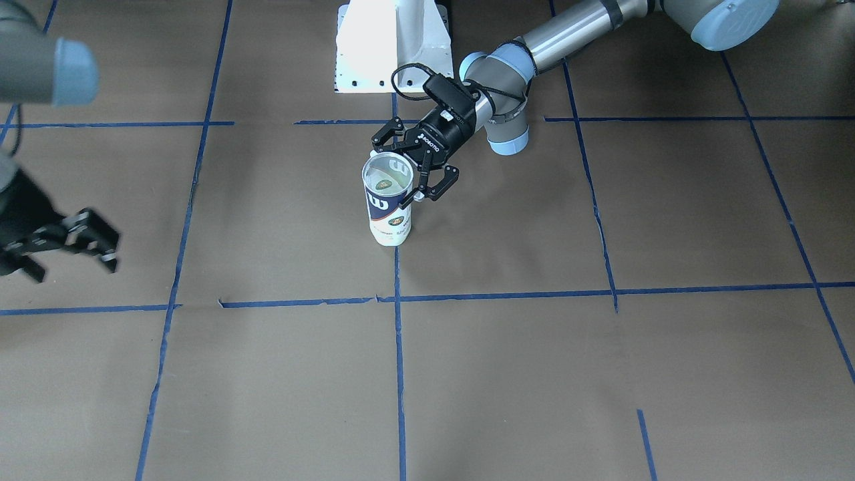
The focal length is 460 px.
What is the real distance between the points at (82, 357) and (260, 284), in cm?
30.5
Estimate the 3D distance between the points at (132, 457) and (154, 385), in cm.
10.6
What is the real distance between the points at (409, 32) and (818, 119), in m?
0.955
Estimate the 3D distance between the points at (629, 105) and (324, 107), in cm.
68.4
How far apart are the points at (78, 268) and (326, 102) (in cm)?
56.9
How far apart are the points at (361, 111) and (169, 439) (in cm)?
70.8
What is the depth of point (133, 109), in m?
0.973
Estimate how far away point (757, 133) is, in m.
1.025
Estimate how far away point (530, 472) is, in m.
0.728
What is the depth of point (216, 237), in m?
0.868
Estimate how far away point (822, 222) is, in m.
0.937
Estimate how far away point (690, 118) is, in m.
1.033
